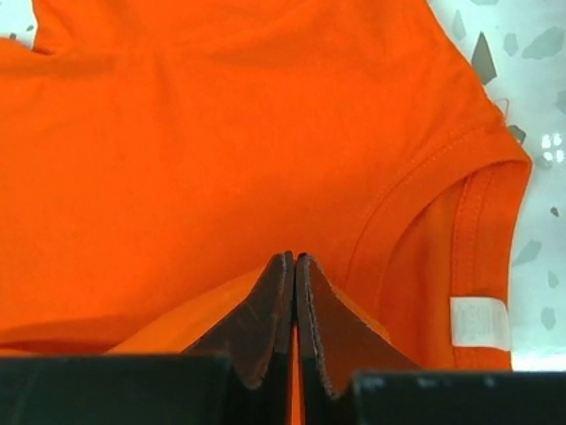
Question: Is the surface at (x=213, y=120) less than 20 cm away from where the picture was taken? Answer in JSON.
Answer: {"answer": false}

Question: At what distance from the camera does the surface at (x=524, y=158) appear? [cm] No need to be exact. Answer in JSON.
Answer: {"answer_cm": 25}

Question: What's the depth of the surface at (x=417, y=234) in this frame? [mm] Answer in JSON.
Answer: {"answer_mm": 280}

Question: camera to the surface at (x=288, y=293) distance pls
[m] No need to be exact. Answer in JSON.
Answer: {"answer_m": 0.11}

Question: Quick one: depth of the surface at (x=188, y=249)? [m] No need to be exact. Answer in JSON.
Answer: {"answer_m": 0.31}

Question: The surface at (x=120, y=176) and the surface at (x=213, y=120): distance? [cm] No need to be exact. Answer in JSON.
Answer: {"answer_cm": 7}

